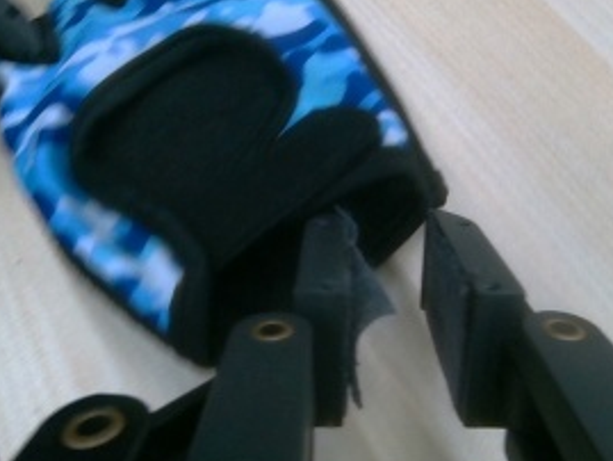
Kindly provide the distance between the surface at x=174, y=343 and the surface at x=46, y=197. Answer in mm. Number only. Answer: 55
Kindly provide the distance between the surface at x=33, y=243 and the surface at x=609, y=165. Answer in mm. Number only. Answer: 155
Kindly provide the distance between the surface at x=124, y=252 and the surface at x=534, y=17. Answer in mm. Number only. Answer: 133
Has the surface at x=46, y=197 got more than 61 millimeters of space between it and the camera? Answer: yes
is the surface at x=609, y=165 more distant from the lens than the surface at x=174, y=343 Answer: yes
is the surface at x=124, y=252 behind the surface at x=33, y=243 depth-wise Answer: no
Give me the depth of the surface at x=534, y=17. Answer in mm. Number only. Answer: 144
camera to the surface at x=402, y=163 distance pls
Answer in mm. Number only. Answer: 93
